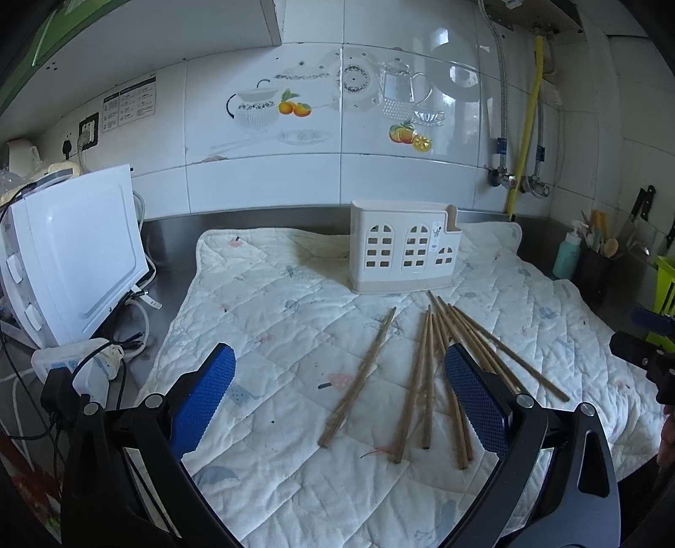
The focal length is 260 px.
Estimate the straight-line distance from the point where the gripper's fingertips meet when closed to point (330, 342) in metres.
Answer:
0.194

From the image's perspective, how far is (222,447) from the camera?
0.576 feet

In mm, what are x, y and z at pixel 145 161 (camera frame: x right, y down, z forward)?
(-433, -247, 418)

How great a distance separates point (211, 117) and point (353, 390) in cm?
53.8

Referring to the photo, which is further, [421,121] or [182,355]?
[421,121]

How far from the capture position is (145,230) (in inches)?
18.63

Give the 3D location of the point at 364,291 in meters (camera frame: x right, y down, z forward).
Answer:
(0.040, 0.031, 0.429)

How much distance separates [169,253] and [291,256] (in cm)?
29.5

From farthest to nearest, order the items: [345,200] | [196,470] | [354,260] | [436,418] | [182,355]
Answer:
[345,200] → [354,260] → [182,355] → [436,418] → [196,470]

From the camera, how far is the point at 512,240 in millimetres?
580

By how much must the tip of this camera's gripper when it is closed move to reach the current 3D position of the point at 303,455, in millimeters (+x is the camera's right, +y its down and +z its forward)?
(-30, 120, 50)

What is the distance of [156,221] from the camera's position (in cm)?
47.0

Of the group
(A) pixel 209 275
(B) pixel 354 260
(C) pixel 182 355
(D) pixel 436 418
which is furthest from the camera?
(A) pixel 209 275

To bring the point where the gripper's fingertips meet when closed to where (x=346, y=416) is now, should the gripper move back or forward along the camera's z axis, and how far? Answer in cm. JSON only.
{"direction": "forward", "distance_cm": 9.0}

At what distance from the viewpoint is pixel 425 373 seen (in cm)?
26.9

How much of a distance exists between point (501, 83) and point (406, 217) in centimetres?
44.9

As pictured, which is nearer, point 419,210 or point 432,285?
point 419,210

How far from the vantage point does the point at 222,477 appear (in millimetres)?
148

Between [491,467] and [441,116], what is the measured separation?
61.1cm

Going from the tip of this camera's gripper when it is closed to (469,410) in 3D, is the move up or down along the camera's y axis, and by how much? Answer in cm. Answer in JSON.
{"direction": "down", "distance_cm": 1.8}

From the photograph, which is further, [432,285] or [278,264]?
[278,264]

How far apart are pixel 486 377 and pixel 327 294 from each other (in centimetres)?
35.0

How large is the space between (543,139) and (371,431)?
810 mm

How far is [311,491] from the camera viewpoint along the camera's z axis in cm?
14.9

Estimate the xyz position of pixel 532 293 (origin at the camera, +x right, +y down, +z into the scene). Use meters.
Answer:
(0.390, 0.041, 0.422)

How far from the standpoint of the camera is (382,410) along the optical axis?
0.743 feet

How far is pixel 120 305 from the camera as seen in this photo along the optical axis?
13.20 inches
